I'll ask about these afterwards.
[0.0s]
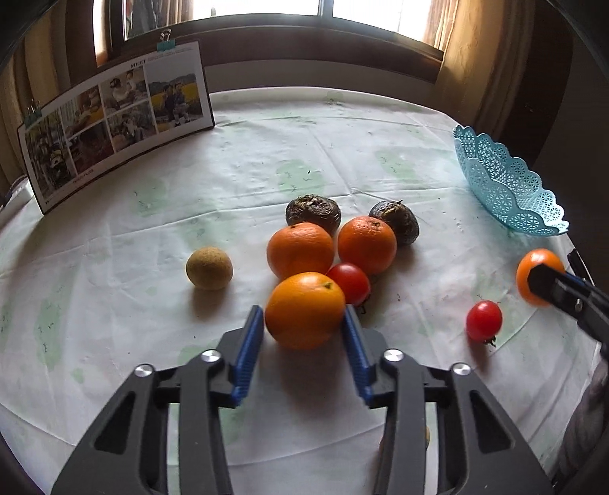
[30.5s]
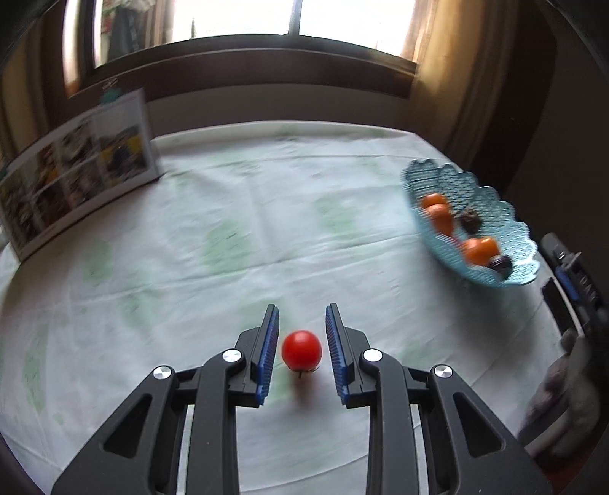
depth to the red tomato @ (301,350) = 124 millimeters
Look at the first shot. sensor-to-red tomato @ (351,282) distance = 125 millimeters
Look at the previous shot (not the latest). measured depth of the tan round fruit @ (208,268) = 127 millimeters
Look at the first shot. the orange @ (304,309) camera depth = 101 millimeters
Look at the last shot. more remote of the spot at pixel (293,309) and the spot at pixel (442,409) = the spot at pixel (293,309)
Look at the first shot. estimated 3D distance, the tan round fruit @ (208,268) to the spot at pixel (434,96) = 1025 millimeters
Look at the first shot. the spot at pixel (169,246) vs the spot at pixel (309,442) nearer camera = the spot at pixel (309,442)
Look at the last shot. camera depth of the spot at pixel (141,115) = 222 millimeters
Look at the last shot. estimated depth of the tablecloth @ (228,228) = 232 millimeters
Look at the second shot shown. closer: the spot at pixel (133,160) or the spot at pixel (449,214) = the spot at pixel (449,214)
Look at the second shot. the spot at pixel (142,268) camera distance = 187 millimeters
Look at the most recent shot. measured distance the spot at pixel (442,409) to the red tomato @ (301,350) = 88 millimeters
